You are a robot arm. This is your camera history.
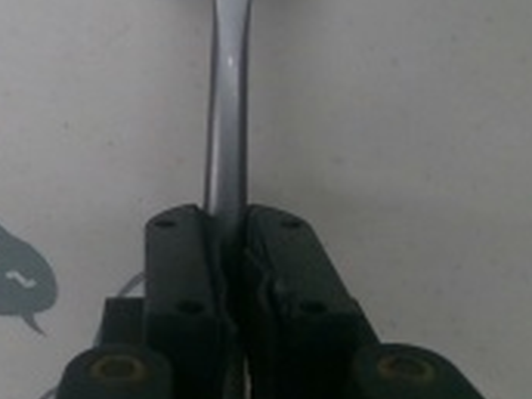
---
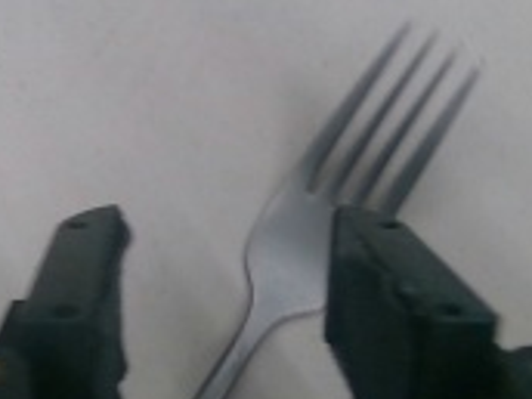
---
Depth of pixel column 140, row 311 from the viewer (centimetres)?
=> Maybe 14cm.
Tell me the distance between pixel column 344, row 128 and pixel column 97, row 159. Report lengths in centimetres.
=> Approximately 6cm.
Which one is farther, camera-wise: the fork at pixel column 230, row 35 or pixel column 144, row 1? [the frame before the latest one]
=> Pixel column 144, row 1 is further.
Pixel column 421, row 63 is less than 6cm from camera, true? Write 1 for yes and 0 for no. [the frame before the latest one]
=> 0
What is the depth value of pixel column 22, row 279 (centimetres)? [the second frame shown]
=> 14cm.
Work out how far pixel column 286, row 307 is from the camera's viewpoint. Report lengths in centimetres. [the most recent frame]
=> It's roughly 15cm from the lens.
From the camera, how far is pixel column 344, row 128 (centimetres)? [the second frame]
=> It's 16cm away.
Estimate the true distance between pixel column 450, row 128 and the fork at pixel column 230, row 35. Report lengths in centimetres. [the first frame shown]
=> I get 4cm.
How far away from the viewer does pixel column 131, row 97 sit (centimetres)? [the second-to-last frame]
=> It's 12cm away.
